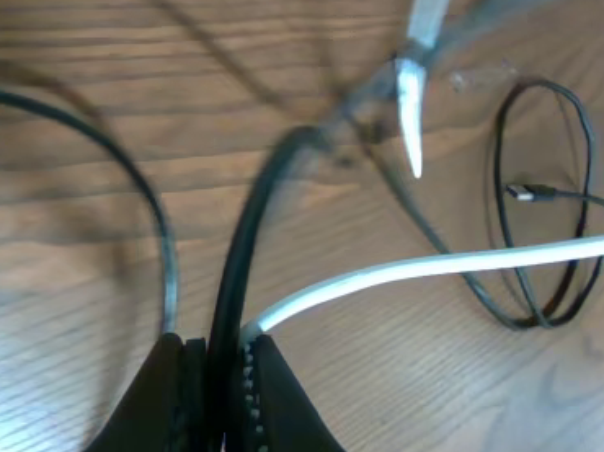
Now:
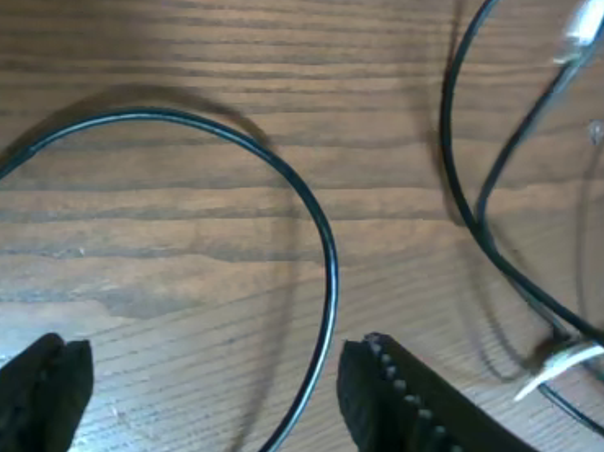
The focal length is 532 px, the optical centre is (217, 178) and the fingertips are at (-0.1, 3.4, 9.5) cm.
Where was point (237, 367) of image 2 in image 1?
[84, 357]
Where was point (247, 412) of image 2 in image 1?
[98, 402]
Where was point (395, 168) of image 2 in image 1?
[244, 132]
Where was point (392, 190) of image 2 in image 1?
[244, 154]
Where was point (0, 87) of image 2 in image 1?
out of view
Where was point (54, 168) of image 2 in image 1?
out of view
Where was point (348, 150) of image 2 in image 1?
[191, 117]
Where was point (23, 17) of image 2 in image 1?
out of view
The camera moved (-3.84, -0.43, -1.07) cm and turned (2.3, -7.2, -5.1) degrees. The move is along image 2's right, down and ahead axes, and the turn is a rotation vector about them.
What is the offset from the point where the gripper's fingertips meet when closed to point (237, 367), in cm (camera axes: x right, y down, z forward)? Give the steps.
In image 1: (84, 357)
Lens distortion: small
With the camera's turn undone = (84, 357) rotated by (-2.3, 7.2, 5.1) degrees = (136, 367)
Disparity in x = 136 - 237 = -101 px
Pixels from centre = 136 - 217 = -81 px
Depth = (focal length × move right - pixels from centre × move ahead) / disparity = (532 × (-3.84) - (-81) × (-1.07)) / (-101) = (-2042.88 - 86.67) / (-101) = -2129.55 / (-101) = 21.1 cm
Right of the camera = (x - centre x) × depth / focal length = (237 - 217) × 21.1 / 532 = 0.8 cm
Down from the camera = (y - centre y) × depth / focal length = (367 - 178) × 21.1 / 532 = 7.5 cm
From the fingertips = (right, down, depth) - fingertips = (0.8, 7.5, 21.1) - (-0.1, 3.4, 9.5) = (0.9, 4.1, 11.6) cm
Would closing now pinch that exact spot? no
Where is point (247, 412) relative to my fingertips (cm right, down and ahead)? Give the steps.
In image 1: (98, 402)
Lens distortion: small
With the camera's turn undone = (98, 402) rotated by (-2.3, 7.2, 5.1) degrees = (145, 414)
Disparity in x = 145 - 247 = -102 px
Pixels from centre = 145 - 217 = -72 px
Depth = (focal length × move right - pixels from centre × move ahead) / disparity = (532 × (-3.84) - (-72) × (-1.07)) / (-102) = (-2042.88 - 77.04) / (-102) = -2119.92 / (-102) = 20.8 cm
Right of the camera = (x - centre x) × depth / focal length = (247 - 217) × 20.8 / 532 = 1.2 cm
Down from the camera = (y - centre y) × depth / focal length = (412 - 178) × 20.8 / 532 = 9.1 cm
From the fingertips = (right, down, depth) - fingertips = (1.2, 9.1, 20.8) - (-0.1, 3.4, 9.5) = (1.3, 5.7, 11.3) cm
Would closing now pinch that exact spot? no
